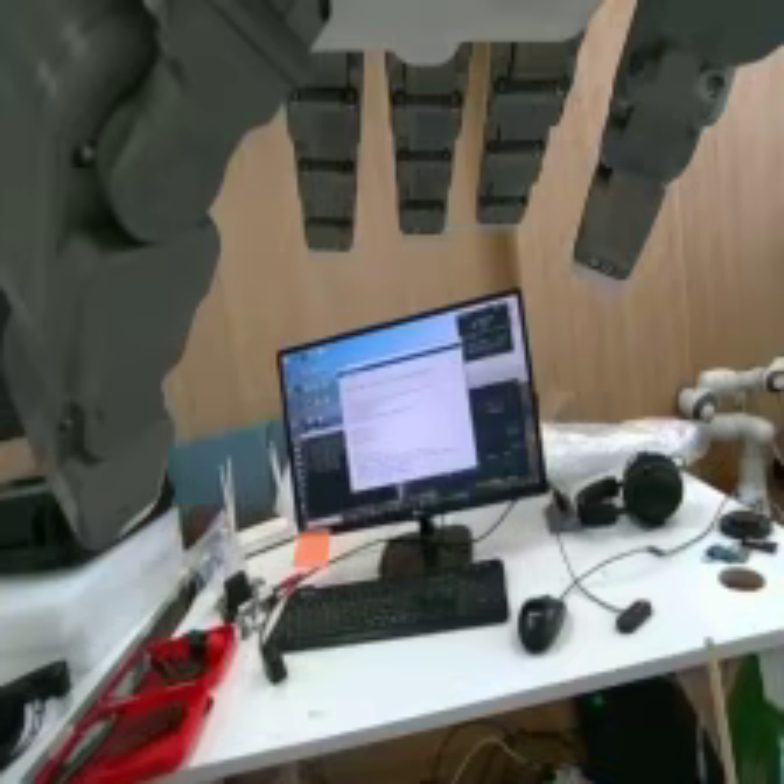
Tell me how long the monitor at pixel 421,418 is, end to end. Use millimeters. Just the number.

525

Measure the straight-line distance from the monitor at pixel 421,418 to the keyboard at pixel 474,593. Use millimeters. Just the number.

293

How much distance separates the camera from the keyboard at pixel 474,593? Use millimeters. Just the number.

857

